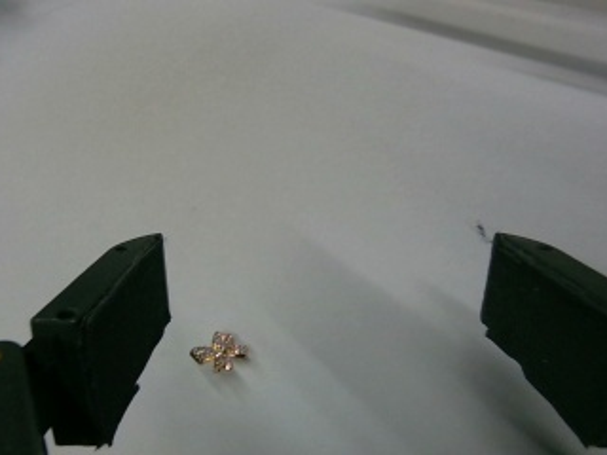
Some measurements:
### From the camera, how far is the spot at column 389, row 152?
0.16 m

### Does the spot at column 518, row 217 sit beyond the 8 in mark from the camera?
no

